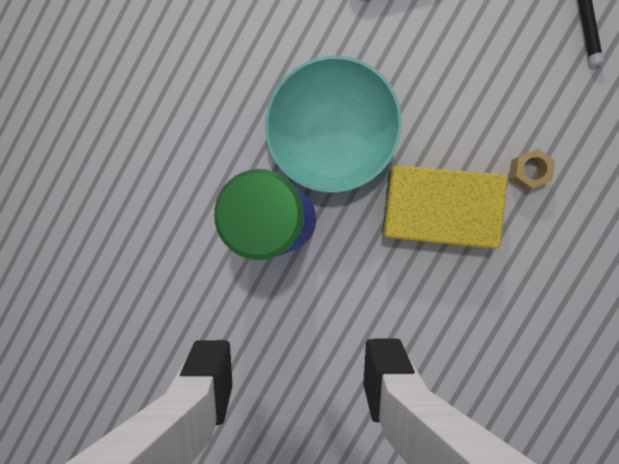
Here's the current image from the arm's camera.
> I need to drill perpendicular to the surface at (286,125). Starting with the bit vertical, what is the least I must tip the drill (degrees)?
~43 degrees
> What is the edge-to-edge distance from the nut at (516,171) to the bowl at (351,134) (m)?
~0.114 metres
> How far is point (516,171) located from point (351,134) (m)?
~0.158 metres
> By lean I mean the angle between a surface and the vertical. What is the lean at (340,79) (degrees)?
~42 degrees
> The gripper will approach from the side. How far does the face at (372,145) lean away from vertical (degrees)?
~54 degrees
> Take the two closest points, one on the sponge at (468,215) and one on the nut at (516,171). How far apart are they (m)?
~0.012 metres
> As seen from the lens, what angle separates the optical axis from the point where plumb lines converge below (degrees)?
~5 degrees
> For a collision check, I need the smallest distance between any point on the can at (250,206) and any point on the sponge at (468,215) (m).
~0.067 metres
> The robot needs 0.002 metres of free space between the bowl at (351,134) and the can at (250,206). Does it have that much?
yes
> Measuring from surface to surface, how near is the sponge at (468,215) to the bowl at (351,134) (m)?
~0.007 metres
